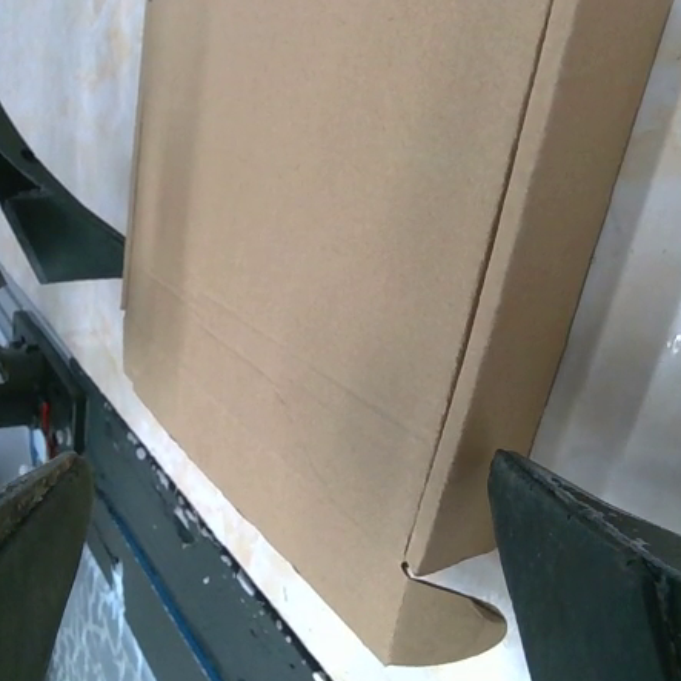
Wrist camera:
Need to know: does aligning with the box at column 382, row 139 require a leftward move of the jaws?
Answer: nope
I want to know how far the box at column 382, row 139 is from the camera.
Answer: Approximately 6.0 inches.
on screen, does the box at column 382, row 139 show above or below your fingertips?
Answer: Above.
